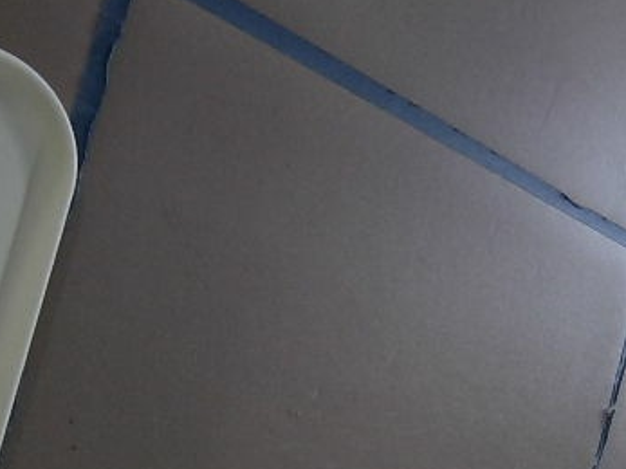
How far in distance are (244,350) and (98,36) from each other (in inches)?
5.26

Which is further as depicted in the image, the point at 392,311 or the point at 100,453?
the point at 392,311

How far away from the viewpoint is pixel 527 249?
0.466m

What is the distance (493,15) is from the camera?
0.429 meters

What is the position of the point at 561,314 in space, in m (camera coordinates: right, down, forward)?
(0.146, 0.047, 0.496)

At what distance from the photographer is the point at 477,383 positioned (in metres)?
0.448

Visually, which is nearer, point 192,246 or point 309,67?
point 192,246

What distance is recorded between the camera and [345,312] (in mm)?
378

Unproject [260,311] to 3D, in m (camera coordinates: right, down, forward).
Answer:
(-0.022, 0.032, 0.346)

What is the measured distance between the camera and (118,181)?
29.8 centimetres

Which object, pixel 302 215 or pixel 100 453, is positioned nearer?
pixel 100 453

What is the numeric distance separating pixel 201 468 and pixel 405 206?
15.4cm

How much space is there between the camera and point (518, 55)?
0.445 m

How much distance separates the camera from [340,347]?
1.239ft

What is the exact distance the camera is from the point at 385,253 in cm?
39.2

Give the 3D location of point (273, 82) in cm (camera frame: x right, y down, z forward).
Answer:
(-1.6, -6.0, 34.1)

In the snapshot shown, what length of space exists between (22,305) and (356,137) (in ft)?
0.547

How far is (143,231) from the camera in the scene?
307 millimetres

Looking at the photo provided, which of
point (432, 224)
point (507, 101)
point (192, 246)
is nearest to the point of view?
point (192, 246)

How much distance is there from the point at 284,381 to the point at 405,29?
166 mm

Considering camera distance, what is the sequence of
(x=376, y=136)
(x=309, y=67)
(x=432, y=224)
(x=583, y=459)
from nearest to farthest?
(x=309, y=67)
(x=376, y=136)
(x=432, y=224)
(x=583, y=459)

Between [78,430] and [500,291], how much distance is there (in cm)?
24.7

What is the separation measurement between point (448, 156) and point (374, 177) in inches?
2.03
